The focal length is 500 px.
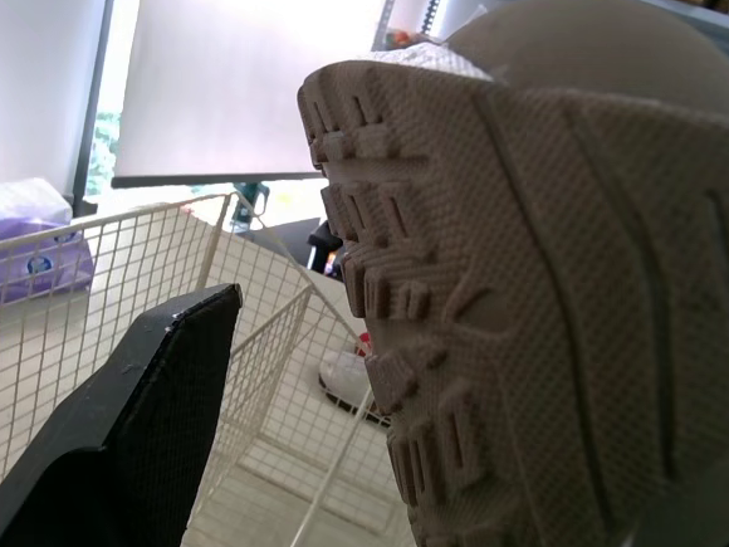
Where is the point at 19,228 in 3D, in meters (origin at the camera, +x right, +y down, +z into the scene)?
(-0.358, -0.047, 0.508)

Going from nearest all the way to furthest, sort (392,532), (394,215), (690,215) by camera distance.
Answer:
(690,215), (394,215), (392,532)

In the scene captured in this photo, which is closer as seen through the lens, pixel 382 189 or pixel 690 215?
pixel 690 215

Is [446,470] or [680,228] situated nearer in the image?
[680,228]

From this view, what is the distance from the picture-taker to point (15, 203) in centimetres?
53.2

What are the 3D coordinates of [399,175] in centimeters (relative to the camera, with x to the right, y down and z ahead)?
(0.5, -1.5, 7.4)

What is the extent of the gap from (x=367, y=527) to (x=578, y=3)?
16.85 inches

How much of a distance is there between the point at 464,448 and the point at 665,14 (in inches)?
2.85

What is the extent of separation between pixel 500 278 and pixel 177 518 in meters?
0.059

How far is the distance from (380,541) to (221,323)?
0.386 meters

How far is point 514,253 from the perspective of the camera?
0.209ft

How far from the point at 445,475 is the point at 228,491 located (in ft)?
1.228

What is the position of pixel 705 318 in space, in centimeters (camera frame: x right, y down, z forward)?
(4.2, 0.6, 6.0)

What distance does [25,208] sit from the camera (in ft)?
1.747

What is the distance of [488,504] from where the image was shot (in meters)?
0.076

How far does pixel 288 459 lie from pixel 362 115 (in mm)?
415

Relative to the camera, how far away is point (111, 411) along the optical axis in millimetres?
63

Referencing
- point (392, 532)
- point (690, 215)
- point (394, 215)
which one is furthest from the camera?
point (392, 532)

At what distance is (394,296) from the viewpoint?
8.1 centimetres

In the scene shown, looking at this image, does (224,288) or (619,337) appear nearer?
(619,337)

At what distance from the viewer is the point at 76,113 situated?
0.974m

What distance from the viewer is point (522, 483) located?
2.84 inches

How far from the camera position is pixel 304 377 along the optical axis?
1.871ft
